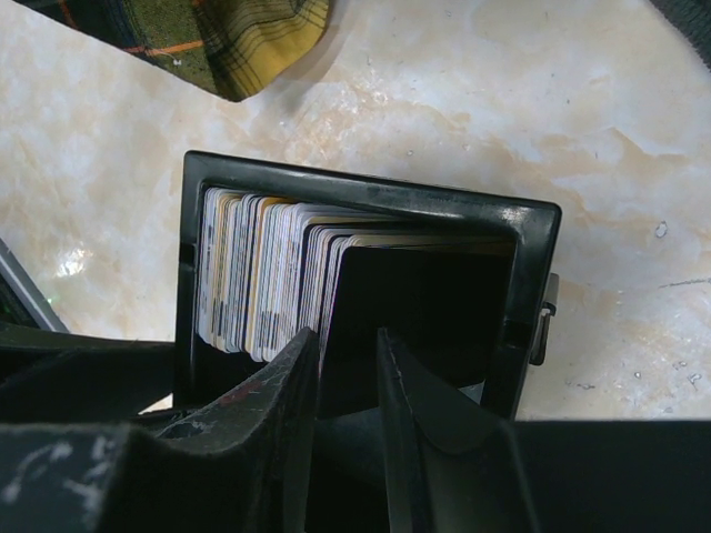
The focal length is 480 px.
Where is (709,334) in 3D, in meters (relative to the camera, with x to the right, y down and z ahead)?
(0.132, 0.025, 0.174)

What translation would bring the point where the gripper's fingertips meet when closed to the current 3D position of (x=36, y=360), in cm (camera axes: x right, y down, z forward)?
(-10.4, 1.0, 0.9)

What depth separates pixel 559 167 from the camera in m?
0.186

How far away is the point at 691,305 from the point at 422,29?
15.1 centimetres

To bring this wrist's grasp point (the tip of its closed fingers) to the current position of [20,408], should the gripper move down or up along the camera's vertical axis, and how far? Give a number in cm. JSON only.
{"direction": "down", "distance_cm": 2.7}

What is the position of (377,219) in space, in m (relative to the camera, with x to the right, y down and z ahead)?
(0.007, -0.014, 0.143)

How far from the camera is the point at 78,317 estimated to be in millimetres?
314

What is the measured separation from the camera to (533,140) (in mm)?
188

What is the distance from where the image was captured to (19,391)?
159mm

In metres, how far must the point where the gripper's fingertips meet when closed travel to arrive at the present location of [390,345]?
0.026

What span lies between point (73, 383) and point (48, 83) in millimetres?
212

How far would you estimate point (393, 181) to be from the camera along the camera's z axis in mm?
135

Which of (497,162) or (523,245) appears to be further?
(497,162)

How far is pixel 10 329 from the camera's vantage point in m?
0.163

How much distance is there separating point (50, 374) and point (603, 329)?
0.671 ft

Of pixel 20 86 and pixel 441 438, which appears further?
pixel 20 86

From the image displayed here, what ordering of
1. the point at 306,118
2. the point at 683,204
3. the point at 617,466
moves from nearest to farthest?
1. the point at 617,466
2. the point at 683,204
3. the point at 306,118

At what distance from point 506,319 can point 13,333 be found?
0.517ft

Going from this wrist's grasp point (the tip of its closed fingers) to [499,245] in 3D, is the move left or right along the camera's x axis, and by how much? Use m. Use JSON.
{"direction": "right", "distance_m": 0.043}

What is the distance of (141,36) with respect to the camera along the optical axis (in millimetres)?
186

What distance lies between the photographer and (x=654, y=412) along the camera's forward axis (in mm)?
186

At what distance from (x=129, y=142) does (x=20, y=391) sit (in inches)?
6.26

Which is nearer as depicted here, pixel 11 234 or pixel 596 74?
pixel 596 74

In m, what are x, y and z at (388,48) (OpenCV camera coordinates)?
(0.014, -0.093, 0.205)

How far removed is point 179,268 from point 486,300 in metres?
0.104

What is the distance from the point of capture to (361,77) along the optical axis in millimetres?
212

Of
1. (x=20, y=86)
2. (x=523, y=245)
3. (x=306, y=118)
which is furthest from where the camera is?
(x=20, y=86)
